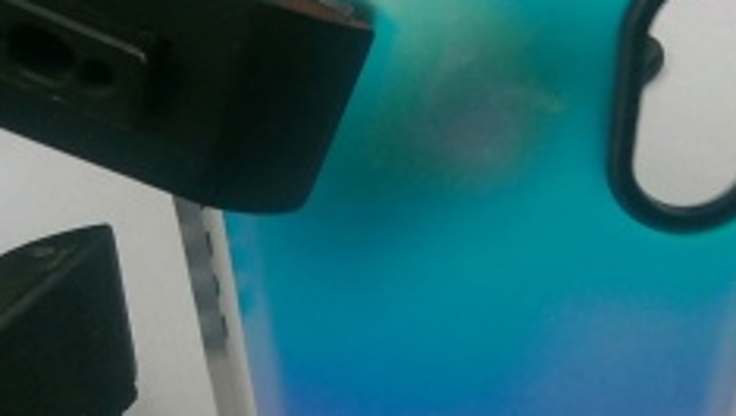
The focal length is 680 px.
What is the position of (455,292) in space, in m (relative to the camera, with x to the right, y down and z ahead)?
(0.013, 0.013, 0.099)

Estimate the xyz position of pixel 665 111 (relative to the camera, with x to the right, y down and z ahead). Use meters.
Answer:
(0.118, -0.038, 0.264)

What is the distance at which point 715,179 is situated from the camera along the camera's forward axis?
23.6cm

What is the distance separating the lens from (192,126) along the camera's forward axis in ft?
0.23

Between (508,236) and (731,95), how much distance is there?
221 millimetres

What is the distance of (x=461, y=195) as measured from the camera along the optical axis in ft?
0.30

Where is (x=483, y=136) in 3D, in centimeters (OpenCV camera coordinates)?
(1.3, -0.8, 7.8)

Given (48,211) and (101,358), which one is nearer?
(101,358)

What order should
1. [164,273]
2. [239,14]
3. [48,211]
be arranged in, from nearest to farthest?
[239,14] → [164,273] → [48,211]

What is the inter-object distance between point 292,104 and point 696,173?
212mm

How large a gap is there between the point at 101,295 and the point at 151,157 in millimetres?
20

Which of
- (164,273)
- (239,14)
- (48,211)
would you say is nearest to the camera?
(239,14)

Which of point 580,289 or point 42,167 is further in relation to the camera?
point 42,167

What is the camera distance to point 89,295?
0.08 metres

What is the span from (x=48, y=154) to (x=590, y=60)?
338 mm

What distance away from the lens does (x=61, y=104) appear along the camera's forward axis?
68 mm

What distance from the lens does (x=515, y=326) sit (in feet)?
0.33

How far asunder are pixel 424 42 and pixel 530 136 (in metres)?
0.02

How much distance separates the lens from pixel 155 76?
6.7cm

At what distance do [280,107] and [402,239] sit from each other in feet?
0.11

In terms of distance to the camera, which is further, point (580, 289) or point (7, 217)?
point (7, 217)

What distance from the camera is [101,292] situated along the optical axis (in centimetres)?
8.0

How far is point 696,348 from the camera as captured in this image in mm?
86
